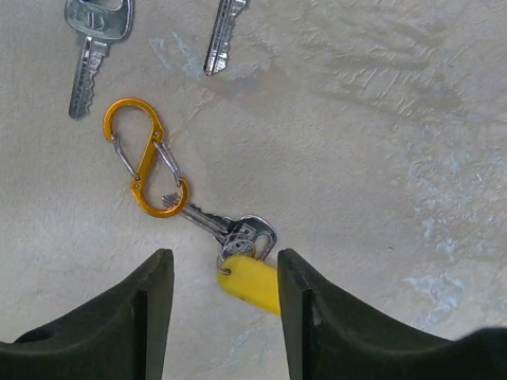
- Is the x-value of the yellow tag located at (x=250, y=282) larger than that of the orange S-shaped hook in the image?
- Yes.
- Is this statement true or false: the yellow tag located at (x=250, y=282) is not to the left of the silver key located at (x=100, y=26)?
- True.
- Where would you grab the silver key located at (x=100, y=26), its right or left side, to pull it out toward the nearest side edge of the image?
- Left.
